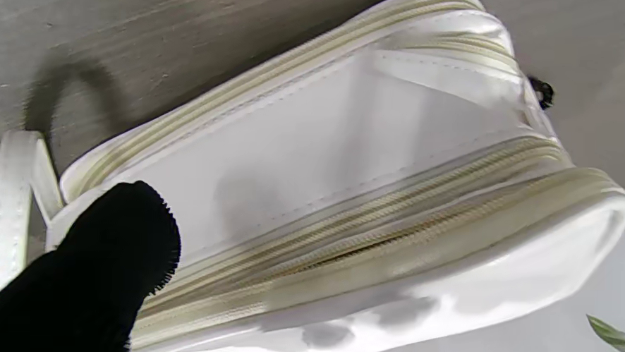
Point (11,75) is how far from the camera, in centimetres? 16 centimetres
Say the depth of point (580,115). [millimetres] 255 millimetres
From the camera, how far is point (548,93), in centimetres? 22 centimetres
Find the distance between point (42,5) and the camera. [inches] 6 inches
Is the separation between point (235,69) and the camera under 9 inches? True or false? true
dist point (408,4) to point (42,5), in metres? 0.13 metres
